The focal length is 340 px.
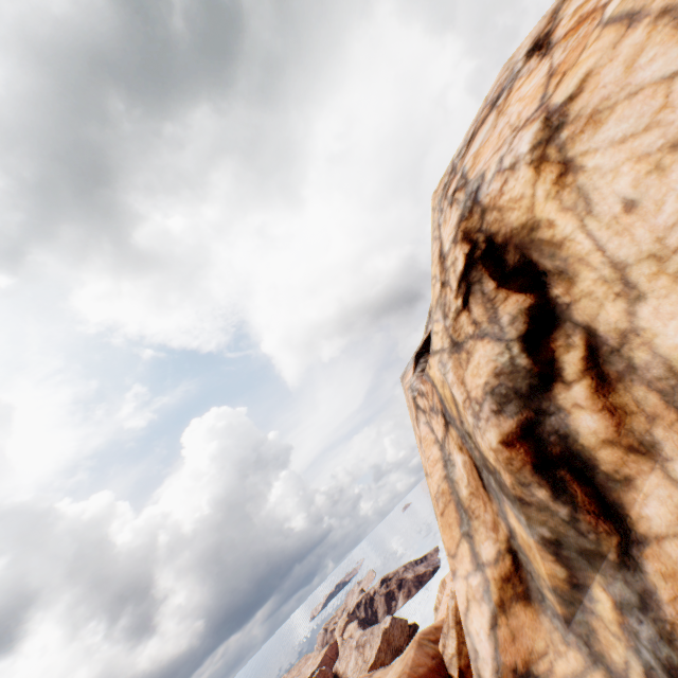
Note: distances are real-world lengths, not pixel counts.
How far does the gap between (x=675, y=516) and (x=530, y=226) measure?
3.04 metres

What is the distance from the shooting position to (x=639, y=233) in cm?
293

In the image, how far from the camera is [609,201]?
3.15 meters

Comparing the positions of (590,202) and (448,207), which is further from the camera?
(448,207)

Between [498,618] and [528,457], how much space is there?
7.06 ft

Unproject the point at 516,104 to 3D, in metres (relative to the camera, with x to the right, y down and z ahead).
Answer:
(2.37, -3.13, 4.52)

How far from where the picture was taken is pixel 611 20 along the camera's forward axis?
3.23m

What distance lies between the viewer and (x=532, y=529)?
349 centimetres

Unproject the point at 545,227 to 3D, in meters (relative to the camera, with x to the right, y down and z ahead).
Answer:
(2.30, -1.25, 3.78)

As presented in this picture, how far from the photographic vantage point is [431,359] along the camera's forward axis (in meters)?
5.49

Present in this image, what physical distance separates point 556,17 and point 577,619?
22.7ft

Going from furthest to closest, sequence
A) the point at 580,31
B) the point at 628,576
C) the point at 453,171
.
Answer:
1. the point at 453,171
2. the point at 580,31
3. the point at 628,576

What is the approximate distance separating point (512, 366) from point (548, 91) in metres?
3.18

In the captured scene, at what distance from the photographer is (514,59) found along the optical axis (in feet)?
16.8

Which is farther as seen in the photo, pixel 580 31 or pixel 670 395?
pixel 580 31

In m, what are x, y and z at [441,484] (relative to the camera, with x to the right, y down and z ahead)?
(1.69, 2.41, 5.62)

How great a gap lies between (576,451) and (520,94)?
4505 mm

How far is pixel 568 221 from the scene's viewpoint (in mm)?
3498

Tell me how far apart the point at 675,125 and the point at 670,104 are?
0.20 metres

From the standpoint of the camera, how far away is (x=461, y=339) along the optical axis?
471cm

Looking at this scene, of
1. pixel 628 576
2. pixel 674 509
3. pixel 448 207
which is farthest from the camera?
pixel 448 207

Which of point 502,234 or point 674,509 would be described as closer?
point 674,509

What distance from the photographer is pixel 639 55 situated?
298 cm
